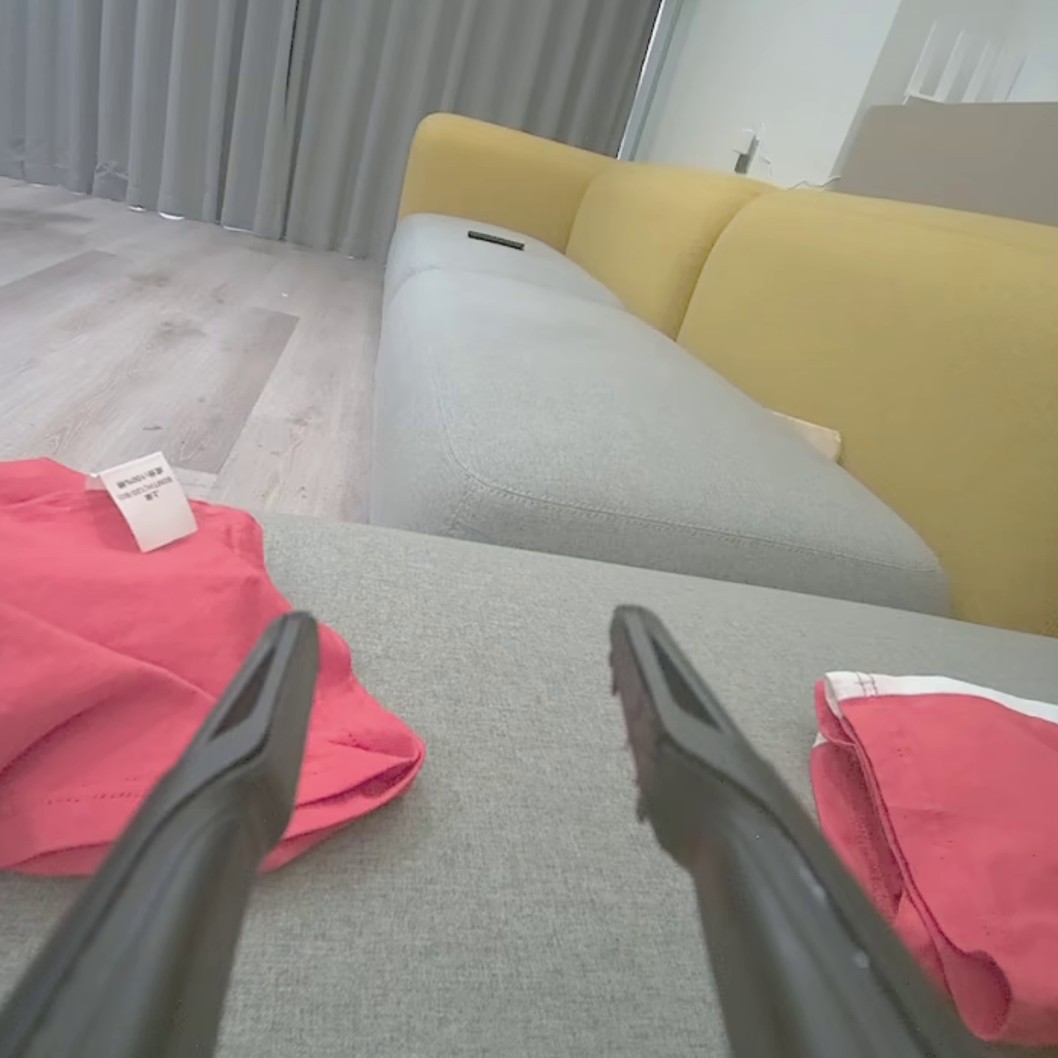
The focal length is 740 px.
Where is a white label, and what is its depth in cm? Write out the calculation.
Position in the image: (144, 488)
Endpoints: (128, 464), (172, 540)
Size in the image = sqrt((172 - 128)^2 + (540 - 464)^2) = 88 px
Real size: about 3.3 cm
Distance from the camera = focal length * real size / size in the image = 740 * 3.3 / 88 = 27.8 cm
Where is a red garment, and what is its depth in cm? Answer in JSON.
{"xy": [70, 639], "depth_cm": 21.1}
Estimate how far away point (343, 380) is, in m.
1.85
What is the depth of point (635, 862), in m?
0.25
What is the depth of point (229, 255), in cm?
285.6
